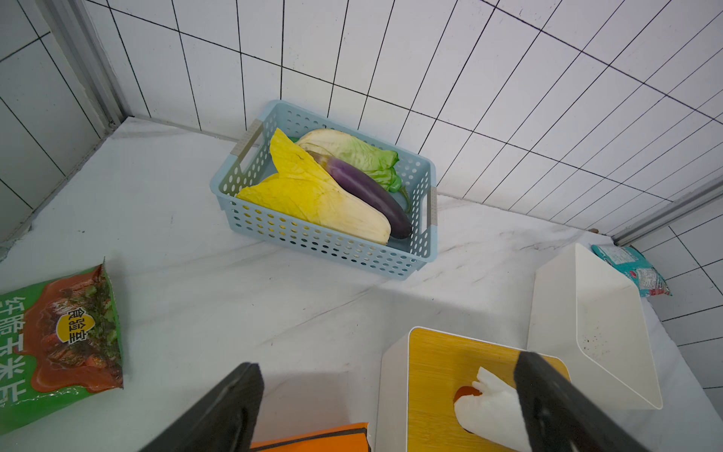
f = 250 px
Operator: sideways + vertical offset from gripper axis to the white tissue near (x=490, y=406)
(in m) A rough figure will do.
Robot: 0.12 meters to the right, 0.18 meters down
Operator: How far must the jaws travel forward to reach the level of the white tissue near (x=490, y=406)? (in m) A rough figure will do.
Robot: About 0.09 meters
